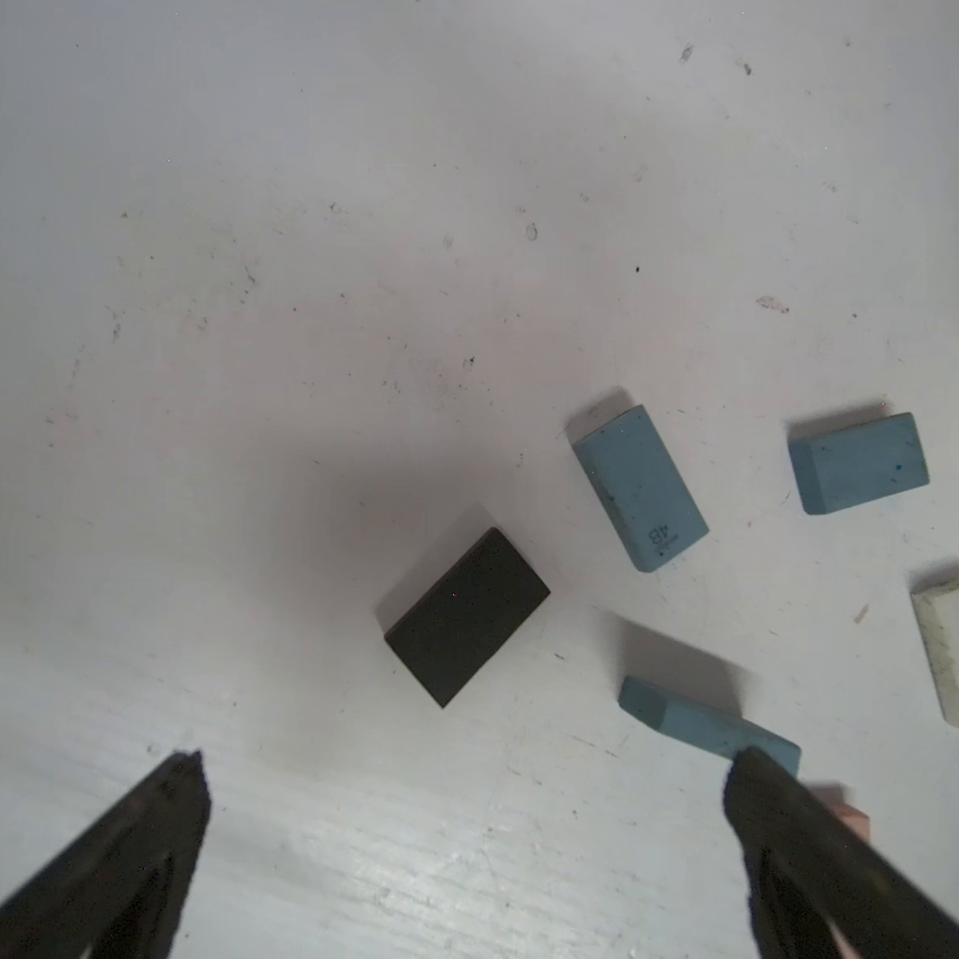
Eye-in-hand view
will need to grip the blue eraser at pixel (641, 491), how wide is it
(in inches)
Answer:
Maybe 1 in.
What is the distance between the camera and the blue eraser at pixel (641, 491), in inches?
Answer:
Somewhere near 7 in.
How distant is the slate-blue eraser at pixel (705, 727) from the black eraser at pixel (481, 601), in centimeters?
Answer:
Around 7 cm.
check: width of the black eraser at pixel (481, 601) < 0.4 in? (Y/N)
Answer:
N
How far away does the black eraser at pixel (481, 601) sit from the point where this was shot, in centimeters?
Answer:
I'd estimate 16 cm.
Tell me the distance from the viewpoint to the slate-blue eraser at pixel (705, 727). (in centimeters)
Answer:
Roughly 15 cm from the viewpoint.
